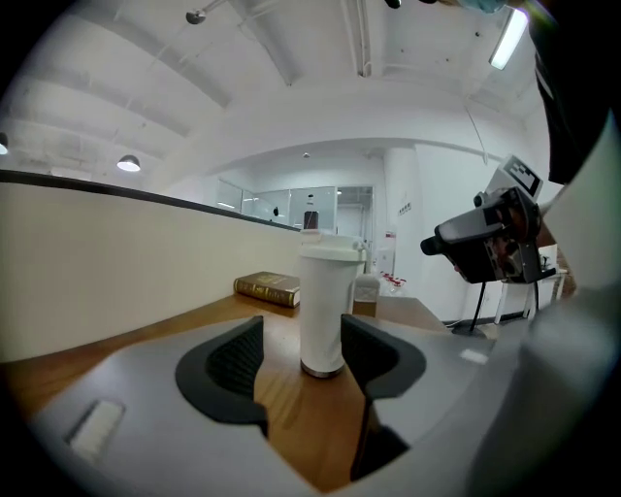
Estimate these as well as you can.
far object the bottle at (322, 312) vs the spot at (385, 286): spot at (385, 286)
measured depth of the spot at (255, 246) (metres): 0.6
the spot at (351, 171) observed depth (metres): 3.2
depth separation the spot at (428, 156) to the spot at (359, 214) (metres): 2.6
true distance the white screw lid at (328, 250) to the spot at (255, 246) (metres): 0.5
which farther the spot at (421, 320) or the white screw lid at (328, 250): spot at (421, 320)
the spot at (342, 156) depth estimate (metres): 3.2
